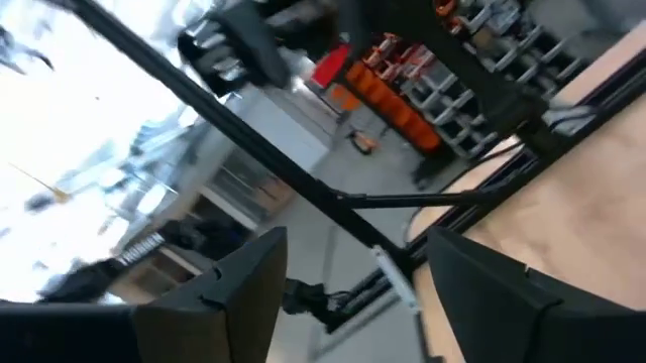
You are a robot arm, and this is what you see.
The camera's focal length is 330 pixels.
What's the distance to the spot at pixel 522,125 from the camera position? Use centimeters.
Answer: 56.9
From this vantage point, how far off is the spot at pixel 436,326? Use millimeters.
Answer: 562
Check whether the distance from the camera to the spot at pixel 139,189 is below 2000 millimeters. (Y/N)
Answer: N
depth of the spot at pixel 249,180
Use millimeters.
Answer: 5443
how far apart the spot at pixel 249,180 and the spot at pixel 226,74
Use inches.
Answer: 209.7
